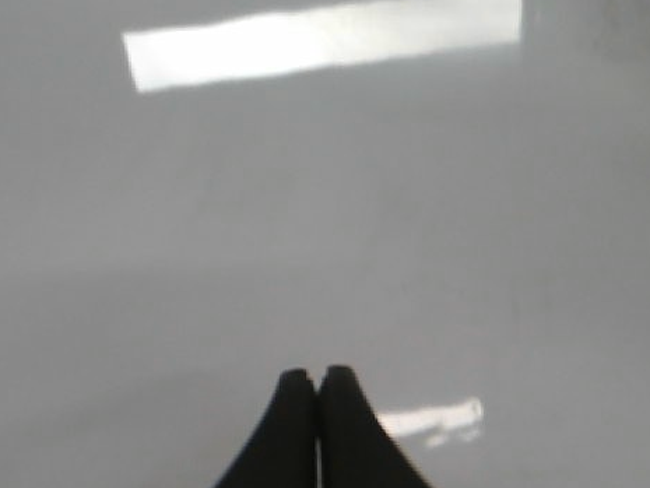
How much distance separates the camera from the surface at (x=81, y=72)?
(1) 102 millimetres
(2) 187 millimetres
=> (2)
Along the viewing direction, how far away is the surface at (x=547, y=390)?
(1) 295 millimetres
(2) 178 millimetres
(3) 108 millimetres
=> (2)
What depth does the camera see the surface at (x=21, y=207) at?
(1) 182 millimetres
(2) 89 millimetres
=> (1)
